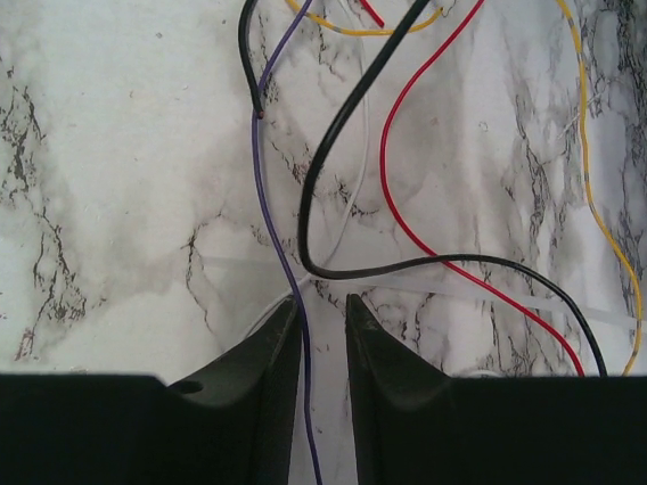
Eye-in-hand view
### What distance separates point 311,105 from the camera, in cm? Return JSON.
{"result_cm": 16.3}

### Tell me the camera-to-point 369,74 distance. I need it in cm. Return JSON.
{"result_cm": 17.5}

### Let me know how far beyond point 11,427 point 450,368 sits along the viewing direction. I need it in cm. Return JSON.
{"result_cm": 14.7}

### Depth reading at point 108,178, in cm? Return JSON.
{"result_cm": 13.2}

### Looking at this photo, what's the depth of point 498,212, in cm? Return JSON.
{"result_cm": 19.9}

